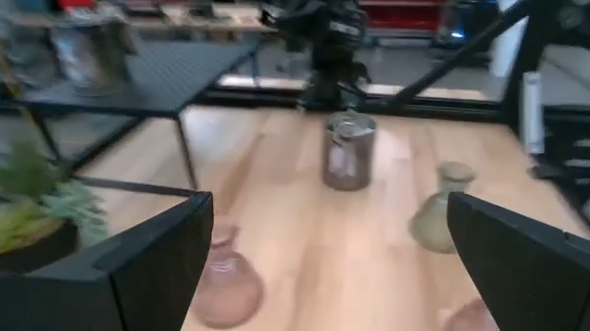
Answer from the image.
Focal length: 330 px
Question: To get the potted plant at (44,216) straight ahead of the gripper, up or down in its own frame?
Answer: down

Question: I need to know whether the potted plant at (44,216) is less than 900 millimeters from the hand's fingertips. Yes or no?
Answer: yes

